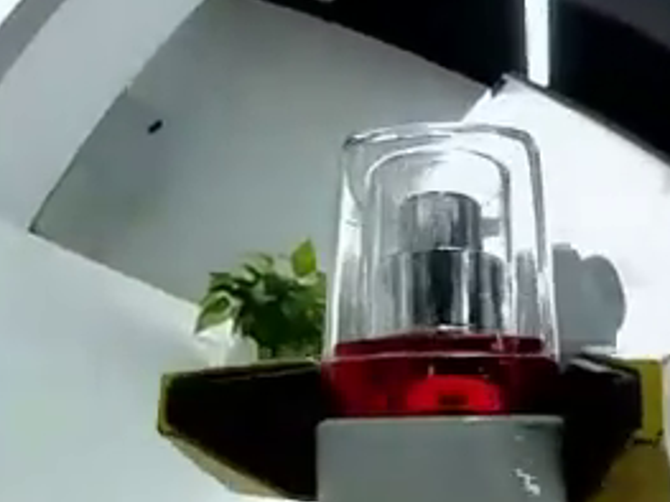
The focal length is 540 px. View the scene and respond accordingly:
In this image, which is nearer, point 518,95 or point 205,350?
point 205,350

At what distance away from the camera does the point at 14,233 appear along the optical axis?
112.5 cm

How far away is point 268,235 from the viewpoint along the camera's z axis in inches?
116.58

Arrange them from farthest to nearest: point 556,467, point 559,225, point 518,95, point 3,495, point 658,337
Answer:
point 518,95
point 559,225
point 658,337
point 3,495
point 556,467

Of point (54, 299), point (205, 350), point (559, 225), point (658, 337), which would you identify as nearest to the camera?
point (54, 299)

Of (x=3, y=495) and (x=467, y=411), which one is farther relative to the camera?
(x=3, y=495)

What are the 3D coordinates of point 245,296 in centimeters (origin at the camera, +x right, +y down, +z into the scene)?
(-20.5, 10.0, 122.2)

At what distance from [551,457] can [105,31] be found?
3.045 meters

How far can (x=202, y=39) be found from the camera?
362.0cm

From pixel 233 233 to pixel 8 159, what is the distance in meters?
1.374

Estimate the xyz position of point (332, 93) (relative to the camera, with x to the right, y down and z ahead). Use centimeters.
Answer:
(-4.0, -95.4, 316.3)

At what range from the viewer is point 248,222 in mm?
3018

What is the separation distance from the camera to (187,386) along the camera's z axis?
0.227 ft

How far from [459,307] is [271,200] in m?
2.987

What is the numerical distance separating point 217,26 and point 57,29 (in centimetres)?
150.4

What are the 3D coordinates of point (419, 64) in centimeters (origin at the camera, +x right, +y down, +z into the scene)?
(46.1, -113.0, 308.6)

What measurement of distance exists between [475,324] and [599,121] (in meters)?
3.095

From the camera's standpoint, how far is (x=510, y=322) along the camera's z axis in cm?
7.9

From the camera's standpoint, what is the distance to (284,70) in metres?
3.322

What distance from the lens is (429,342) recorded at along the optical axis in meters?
0.079

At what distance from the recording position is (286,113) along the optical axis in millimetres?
3196

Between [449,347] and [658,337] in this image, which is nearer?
[449,347]
